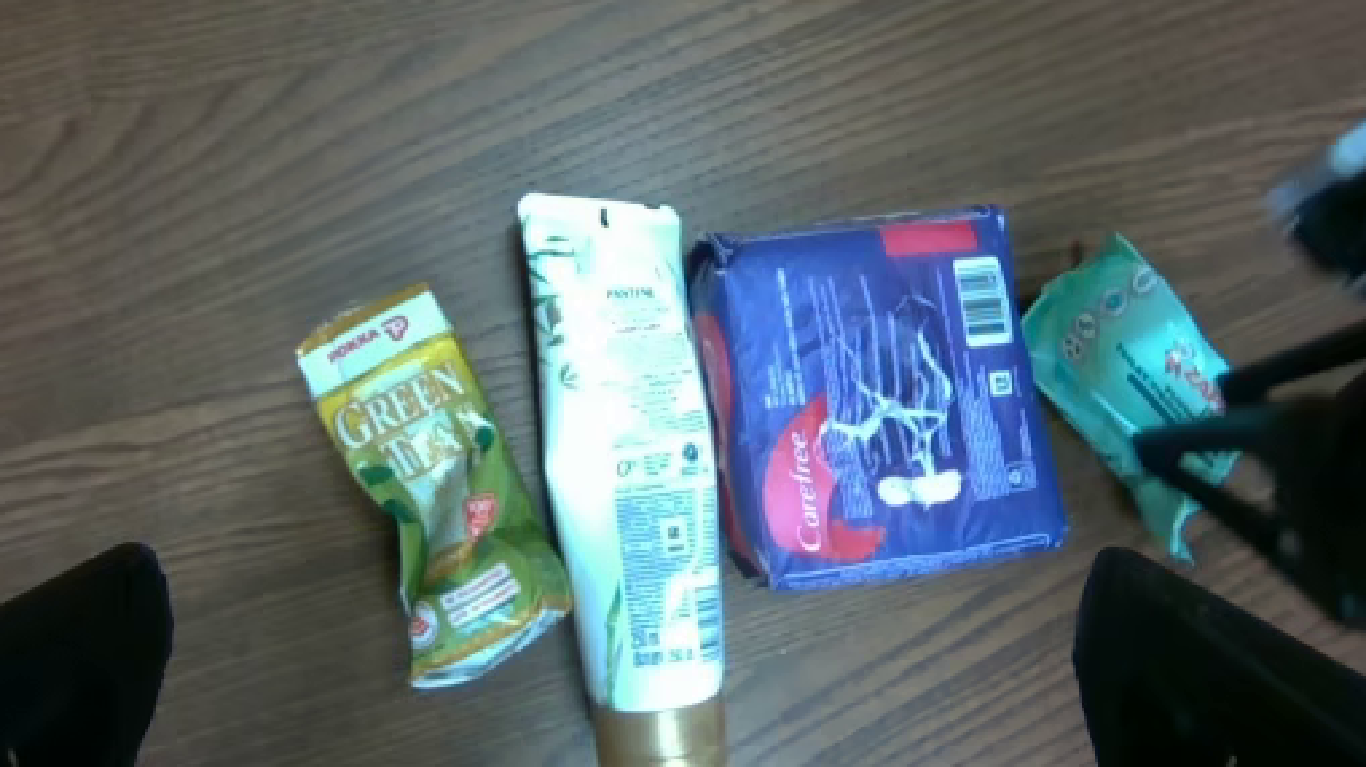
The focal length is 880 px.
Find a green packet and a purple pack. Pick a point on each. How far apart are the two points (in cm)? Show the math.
Green packet: at (401, 403), depth ≈ 30.1 cm
Purple pack: at (889, 484), depth ≈ 30.6 cm
Offset in the image plane ≈ 17.3 cm
Depth offset = 30.6 − 30.1 = 0.5 cm
Total distance = √(offset in the image plane² + depth offset²) = √(17.3² + 0.5²) = 17.3 cm
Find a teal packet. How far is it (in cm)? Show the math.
Position in the image: (1128, 366)
Edge pixels: (1093, 443), (1213, 349)
Size in pixels = √((1213 − 1093)² + (443 − 349)²) = 152 px
Actual size ≈ 5.7 cm
Distance from the camera = focal length × actual size ÷ size in pixels = 880 × 5.7 ÷ 152 = 33.0 cm
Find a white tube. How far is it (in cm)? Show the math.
Position in the image: (626, 433)
Edge pixels: (549, 486), (712, 469)
Size in pixels = √((712 − 549)² + (486 − 469)²) = 164 px
Actual size ≈ 6.0 cm
Distance from the camera = focal length × actual size ÷ size in pixels = 880 × 6.0 ÷ 164 = 32.2 cm
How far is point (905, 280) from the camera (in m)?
0.317
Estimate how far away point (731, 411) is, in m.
0.310
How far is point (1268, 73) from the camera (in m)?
0.416
